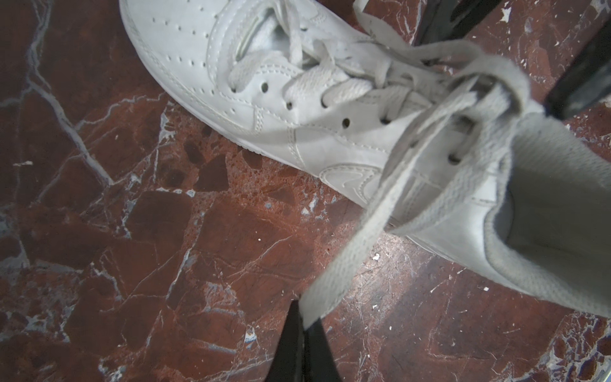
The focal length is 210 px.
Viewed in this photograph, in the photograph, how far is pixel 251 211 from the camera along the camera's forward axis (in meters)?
0.171

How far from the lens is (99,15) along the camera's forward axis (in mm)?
147

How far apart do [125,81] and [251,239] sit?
14.0 cm

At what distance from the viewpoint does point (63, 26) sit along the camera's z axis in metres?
0.145

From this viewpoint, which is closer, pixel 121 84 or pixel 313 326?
pixel 313 326

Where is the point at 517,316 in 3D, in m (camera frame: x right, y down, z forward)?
(0.209, 0.115, 0.209)

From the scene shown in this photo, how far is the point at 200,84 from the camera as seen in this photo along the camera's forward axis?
11.2 centimetres

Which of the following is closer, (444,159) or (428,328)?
(444,159)

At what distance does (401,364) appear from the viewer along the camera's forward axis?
0.654ft

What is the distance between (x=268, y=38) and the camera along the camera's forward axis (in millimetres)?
106

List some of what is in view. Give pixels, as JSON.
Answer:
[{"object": "white lace", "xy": [347, 258]}]

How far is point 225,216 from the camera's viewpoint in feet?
0.554

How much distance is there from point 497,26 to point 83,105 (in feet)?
1.075

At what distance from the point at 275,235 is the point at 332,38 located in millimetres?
130

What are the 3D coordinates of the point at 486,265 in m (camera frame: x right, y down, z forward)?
(0.073, 0.028, 0.086)

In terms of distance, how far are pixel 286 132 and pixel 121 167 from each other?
13.5cm

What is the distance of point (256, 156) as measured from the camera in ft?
0.549

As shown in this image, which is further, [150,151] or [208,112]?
[150,151]
